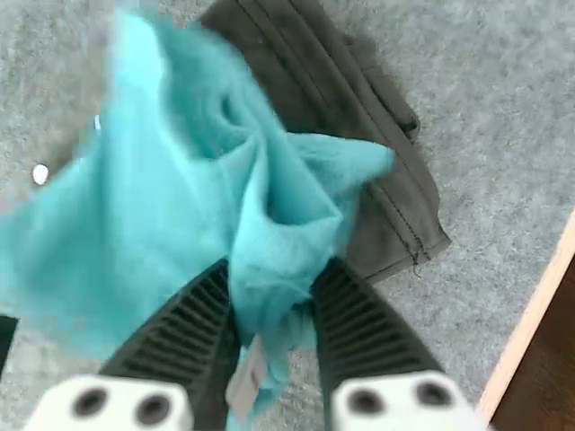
- Euclidean distance the spot at pixel (573, 218) to the spot at pixel (338, 24) (cm): 15.0
- distance camera to the spot at pixel (338, 24) (cm): 20.4
- spatial distance the spot at pixel (559, 59) to the spot at pixel (523, 37) (cm): 2.0
- Euclidean the spot at pixel (400, 30)–the spot at pixel (388, 284) (cm): 12.8
